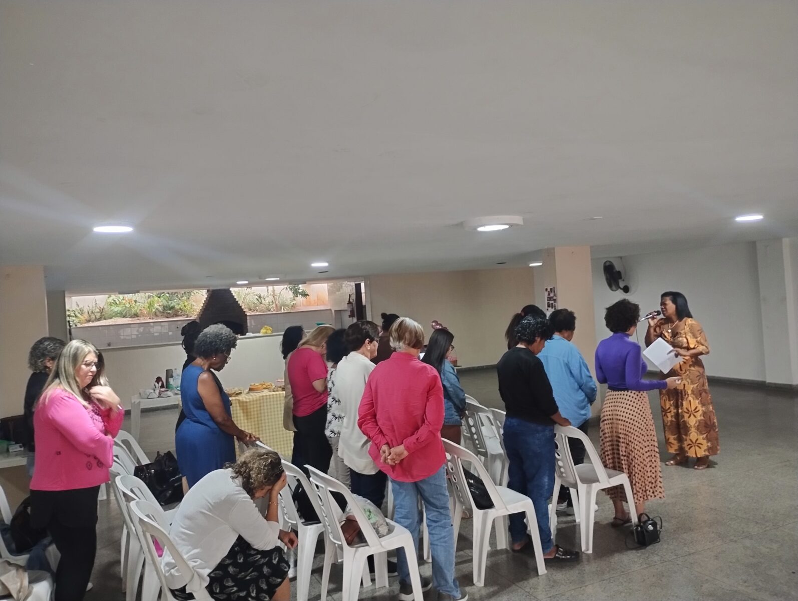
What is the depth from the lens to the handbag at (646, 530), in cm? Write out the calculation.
Edges: (645, 513), (645, 547)
Actual size across the line of sight ~ 23.0 cm
Apparent size = 547 - 513 = 34 px
Focal length ~ 650 px
Depth = focal length * actual size / apparent size = 650 * 23.0 / 34 = 439.7 cm
